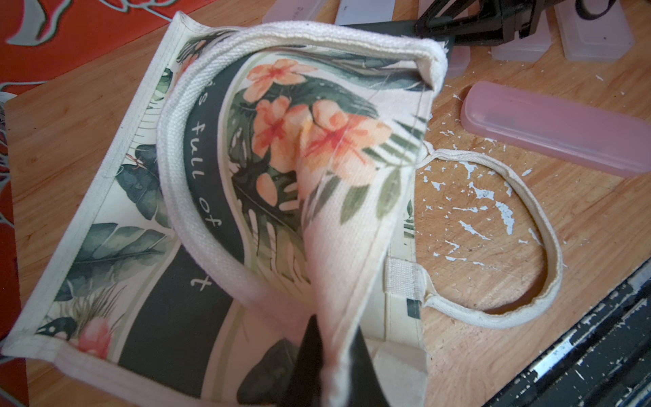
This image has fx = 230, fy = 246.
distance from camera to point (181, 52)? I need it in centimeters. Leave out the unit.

24.5

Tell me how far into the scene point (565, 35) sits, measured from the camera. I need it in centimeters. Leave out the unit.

34.7

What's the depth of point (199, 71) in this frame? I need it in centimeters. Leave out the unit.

16.8

